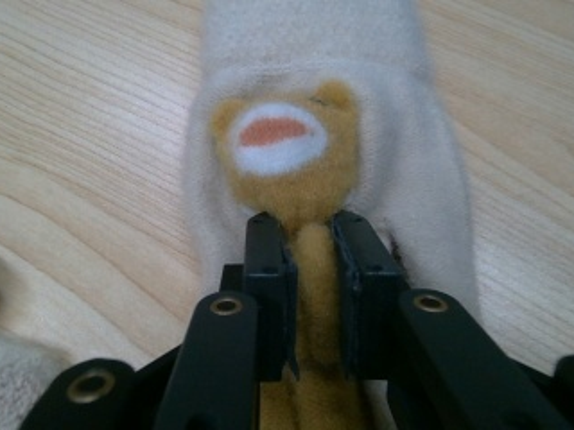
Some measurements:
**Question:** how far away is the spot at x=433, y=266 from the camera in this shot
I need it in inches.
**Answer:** 3.7 in

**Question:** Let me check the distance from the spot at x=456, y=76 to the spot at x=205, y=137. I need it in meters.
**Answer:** 0.096 m

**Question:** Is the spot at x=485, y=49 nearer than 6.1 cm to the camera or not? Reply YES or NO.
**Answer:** NO

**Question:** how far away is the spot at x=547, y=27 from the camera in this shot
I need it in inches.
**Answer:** 6.1 in

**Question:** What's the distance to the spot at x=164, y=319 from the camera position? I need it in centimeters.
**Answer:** 11.1 cm

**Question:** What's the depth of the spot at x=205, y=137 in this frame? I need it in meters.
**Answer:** 0.118 m

